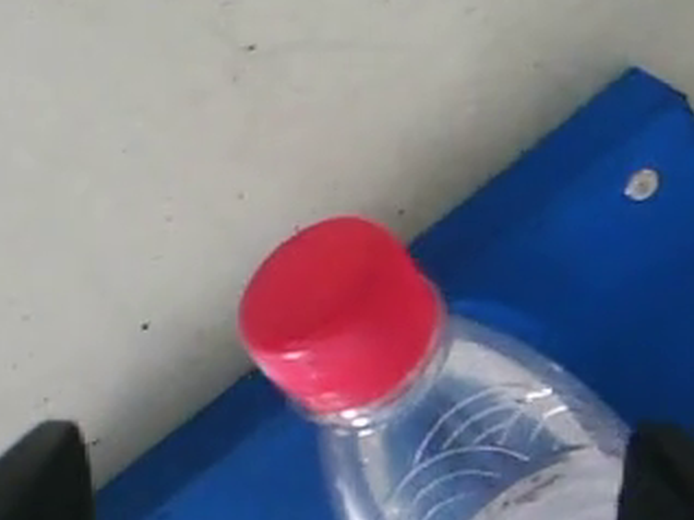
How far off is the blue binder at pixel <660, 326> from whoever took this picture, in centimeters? About 25.8 centimeters
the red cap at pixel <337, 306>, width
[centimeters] About 3.2 centimeters
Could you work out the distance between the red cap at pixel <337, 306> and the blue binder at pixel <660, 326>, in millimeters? About 111 millimeters
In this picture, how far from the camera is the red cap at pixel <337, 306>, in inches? About 7.0 inches
